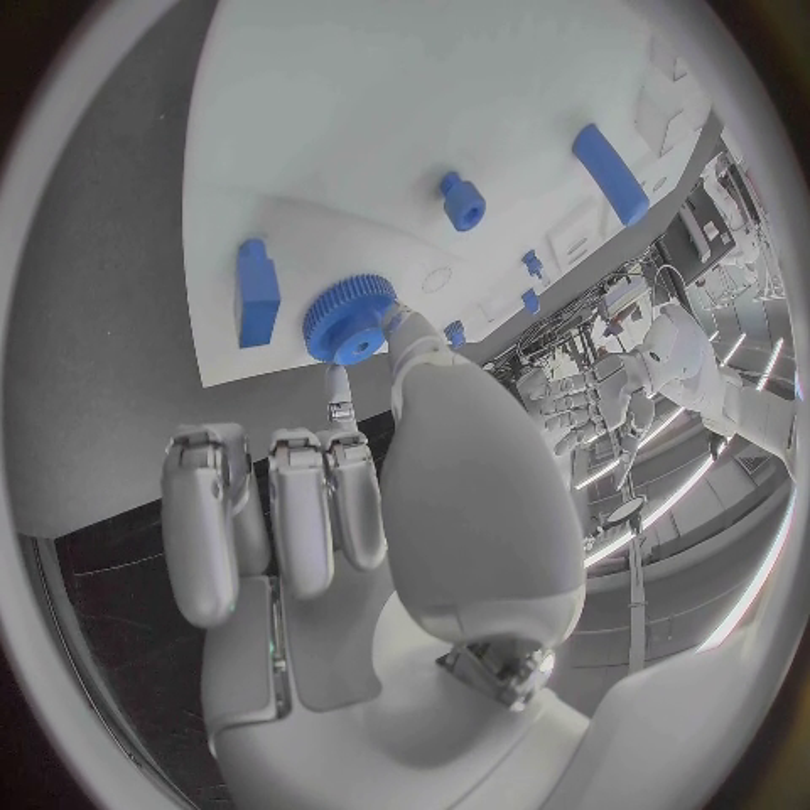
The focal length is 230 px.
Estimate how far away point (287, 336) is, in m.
0.127
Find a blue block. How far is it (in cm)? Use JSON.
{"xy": [260, 299], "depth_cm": 6.1}
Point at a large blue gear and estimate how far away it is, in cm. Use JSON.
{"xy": [341, 324], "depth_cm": 12.0}
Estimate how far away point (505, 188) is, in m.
0.082
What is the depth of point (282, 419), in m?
0.251
